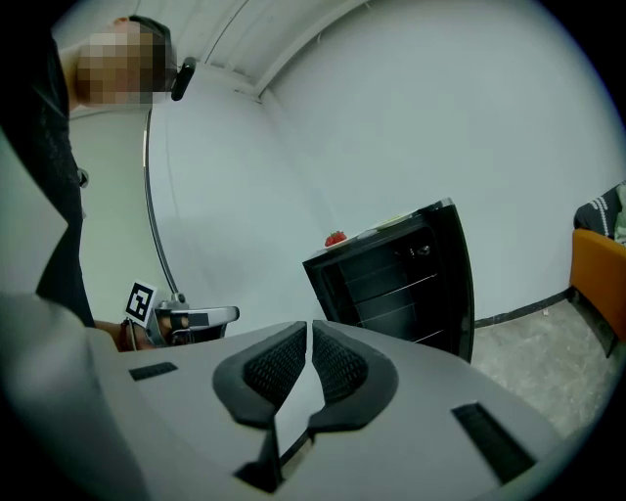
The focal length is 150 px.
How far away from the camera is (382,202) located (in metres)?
0.889

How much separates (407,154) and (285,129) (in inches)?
42.24

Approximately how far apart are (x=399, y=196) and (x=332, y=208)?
1.594 ft

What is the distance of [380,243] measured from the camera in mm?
354

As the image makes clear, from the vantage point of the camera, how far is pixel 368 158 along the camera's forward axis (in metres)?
0.855

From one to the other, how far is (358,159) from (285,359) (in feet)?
3.651

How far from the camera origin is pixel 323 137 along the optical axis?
38.44 inches

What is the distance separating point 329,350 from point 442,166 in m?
1.051

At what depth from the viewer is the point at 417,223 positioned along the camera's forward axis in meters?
0.329

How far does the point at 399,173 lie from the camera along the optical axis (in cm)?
77.7

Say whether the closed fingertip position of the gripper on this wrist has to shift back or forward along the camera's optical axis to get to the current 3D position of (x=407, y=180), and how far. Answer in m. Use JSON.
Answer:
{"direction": "forward", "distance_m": 0.657}

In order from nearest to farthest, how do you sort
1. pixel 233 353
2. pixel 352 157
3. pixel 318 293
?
pixel 233 353
pixel 318 293
pixel 352 157

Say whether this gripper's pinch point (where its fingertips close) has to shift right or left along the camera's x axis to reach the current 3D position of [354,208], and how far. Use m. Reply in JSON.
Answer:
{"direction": "right", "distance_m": 0.291}

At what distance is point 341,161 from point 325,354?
113.9 cm

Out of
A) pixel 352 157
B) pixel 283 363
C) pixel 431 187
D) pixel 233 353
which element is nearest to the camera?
pixel 233 353

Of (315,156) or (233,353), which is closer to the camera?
(233,353)

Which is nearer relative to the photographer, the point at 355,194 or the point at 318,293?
the point at 318,293

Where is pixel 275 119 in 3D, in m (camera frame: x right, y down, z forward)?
(-0.385, -1.282, 1.149)

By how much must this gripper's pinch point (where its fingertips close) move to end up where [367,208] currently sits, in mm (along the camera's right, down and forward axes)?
(368, -336, 853)

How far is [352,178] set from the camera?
956mm

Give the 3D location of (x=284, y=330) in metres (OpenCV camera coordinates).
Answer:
(-0.021, 0.054, 0.092)

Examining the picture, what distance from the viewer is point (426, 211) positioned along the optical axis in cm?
31.2

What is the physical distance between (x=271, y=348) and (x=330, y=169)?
3.836 feet

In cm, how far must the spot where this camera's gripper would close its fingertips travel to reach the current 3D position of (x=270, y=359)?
4.2

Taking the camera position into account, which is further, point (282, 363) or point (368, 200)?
point (368, 200)

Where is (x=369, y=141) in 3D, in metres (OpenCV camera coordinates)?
(0.361, -0.718, 0.813)

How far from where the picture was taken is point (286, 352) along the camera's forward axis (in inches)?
3.21
